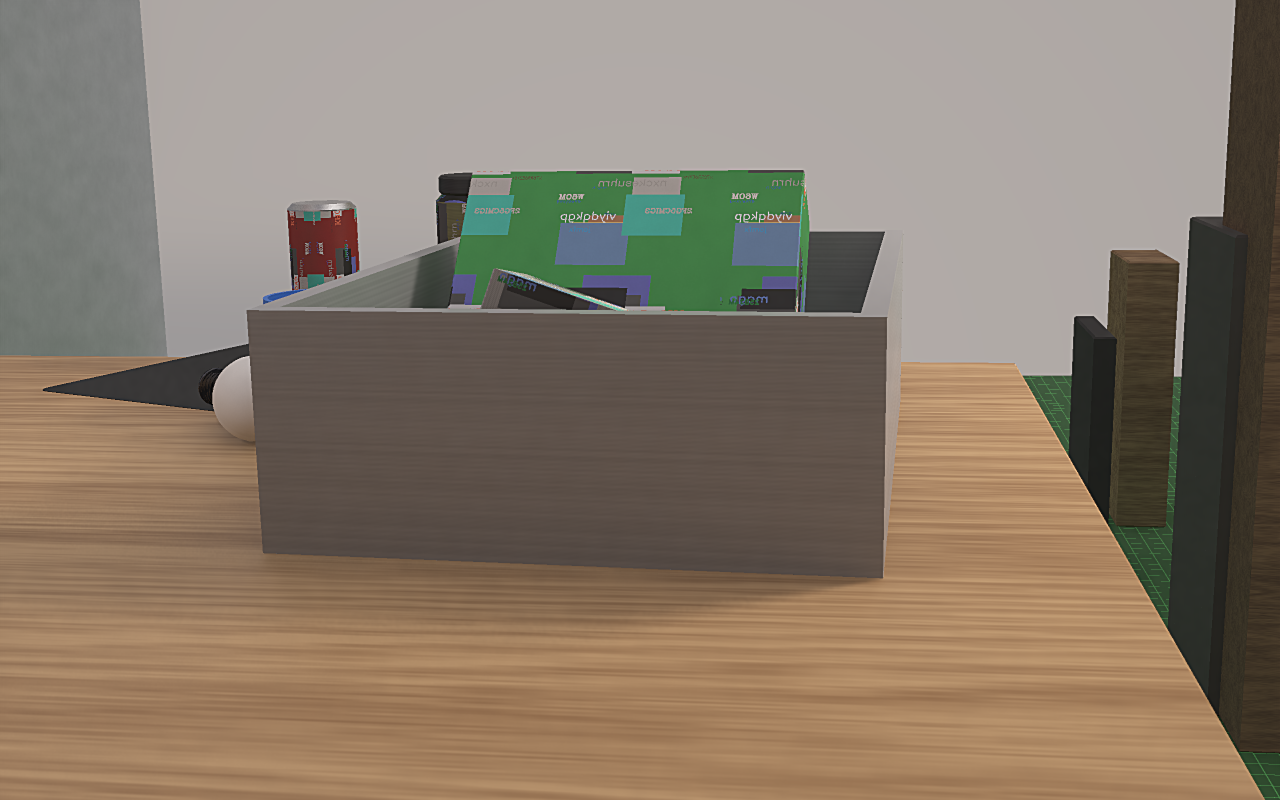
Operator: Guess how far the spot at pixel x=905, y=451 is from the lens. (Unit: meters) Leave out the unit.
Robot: 0.95
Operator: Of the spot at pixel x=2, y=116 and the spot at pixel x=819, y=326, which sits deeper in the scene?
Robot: spot at pixel x=2, y=116
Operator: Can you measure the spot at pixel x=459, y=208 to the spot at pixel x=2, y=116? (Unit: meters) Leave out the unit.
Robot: 4.13
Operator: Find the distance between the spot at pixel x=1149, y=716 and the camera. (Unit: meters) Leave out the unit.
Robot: 0.55
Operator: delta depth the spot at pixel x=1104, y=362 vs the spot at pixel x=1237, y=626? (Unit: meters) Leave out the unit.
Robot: 0.68
